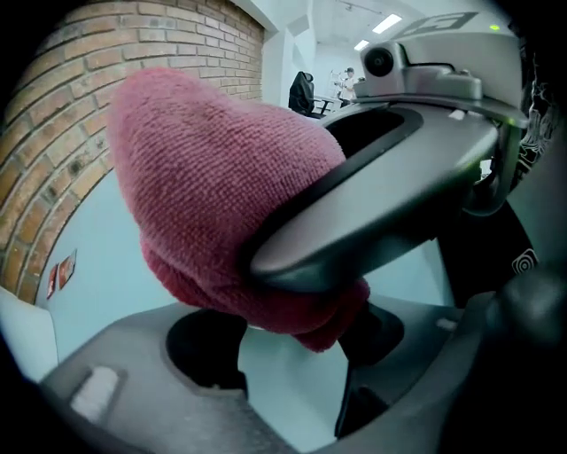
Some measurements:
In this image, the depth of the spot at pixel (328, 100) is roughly 58in.
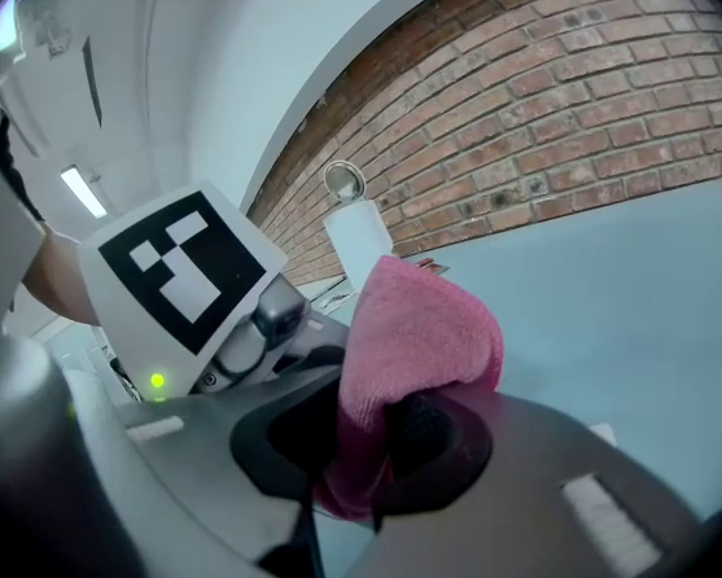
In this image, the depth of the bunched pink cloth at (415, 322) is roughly 4in.
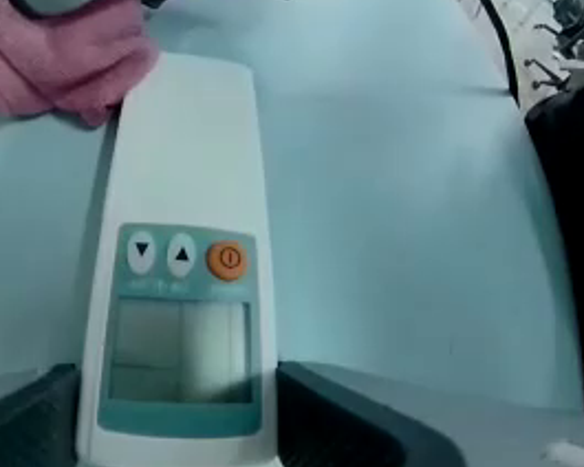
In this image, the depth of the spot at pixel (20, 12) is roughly 3in.
